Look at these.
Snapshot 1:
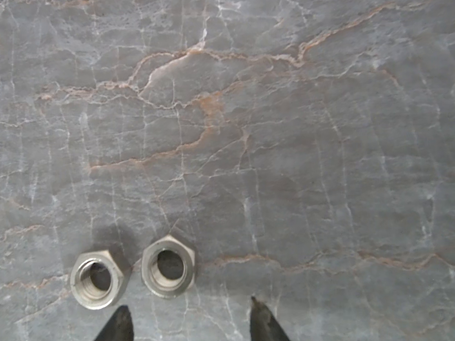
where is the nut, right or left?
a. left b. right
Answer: a
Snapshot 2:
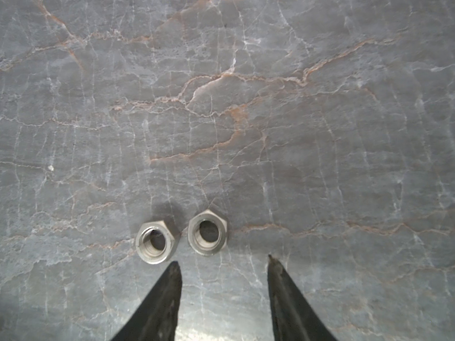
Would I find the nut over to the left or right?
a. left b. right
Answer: a
